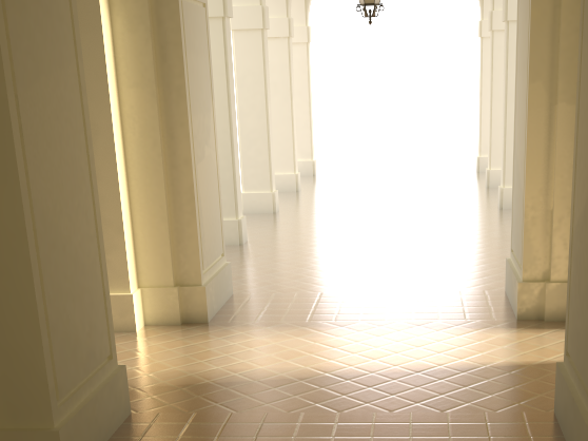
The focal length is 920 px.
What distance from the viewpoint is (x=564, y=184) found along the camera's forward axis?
984 centimetres

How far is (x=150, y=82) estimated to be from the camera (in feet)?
33.7

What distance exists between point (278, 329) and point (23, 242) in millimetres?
4542

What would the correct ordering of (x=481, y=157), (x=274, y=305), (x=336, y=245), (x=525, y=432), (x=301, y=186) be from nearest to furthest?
(x=525, y=432) < (x=274, y=305) < (x=336, y=245) < (x=301, y=186) < (x=481, y=157)

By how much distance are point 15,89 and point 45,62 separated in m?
0.55

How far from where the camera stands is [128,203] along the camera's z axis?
10.4m

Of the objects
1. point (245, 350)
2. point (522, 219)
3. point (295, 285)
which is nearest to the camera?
point (245, 350)

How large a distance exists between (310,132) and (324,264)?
1352cm

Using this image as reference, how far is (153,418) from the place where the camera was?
752 centimetres

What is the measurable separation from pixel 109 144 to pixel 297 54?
56.3 ft

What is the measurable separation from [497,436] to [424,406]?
873mm

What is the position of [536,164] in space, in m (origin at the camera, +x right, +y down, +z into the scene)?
(2.59, -0.59, 9.95)

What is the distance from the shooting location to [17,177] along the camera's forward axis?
598 centimetres

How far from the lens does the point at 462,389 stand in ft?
25.8

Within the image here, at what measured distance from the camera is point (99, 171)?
400 inches

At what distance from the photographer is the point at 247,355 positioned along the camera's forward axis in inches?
364

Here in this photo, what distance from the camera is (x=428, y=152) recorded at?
3416 centimetres

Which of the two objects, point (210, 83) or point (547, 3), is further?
point (210, 83)

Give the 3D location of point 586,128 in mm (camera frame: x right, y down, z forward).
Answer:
(1987, -620, 6372)

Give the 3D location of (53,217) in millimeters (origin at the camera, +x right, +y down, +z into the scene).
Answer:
(-1621, 0, 6464)

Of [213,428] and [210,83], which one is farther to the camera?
[210,83]

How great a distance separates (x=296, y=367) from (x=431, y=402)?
1629mm

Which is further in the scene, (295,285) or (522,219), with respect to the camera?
(295,285)
